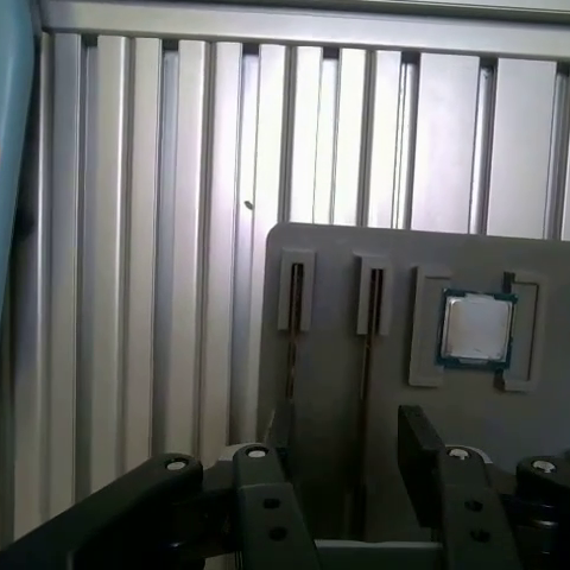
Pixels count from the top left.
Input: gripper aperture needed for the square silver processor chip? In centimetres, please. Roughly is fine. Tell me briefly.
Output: Width-wise, the square silver processor chip comes in at 3 centimeters.
